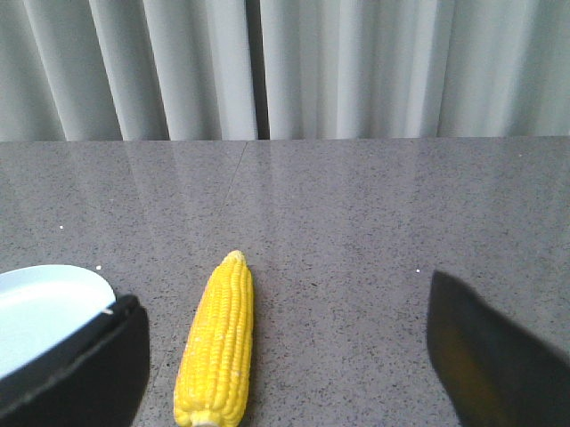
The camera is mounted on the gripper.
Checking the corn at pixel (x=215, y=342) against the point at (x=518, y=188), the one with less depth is the corn at pixel (x=215, y=342).
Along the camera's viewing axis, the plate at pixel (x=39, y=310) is 41.7 cm out.
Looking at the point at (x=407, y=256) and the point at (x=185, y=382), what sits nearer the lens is the point at (x=185, y=382).
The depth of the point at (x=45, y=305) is 42.4 cm.
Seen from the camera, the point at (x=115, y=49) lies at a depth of 69.8 cm.
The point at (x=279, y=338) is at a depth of 38.2 cm.
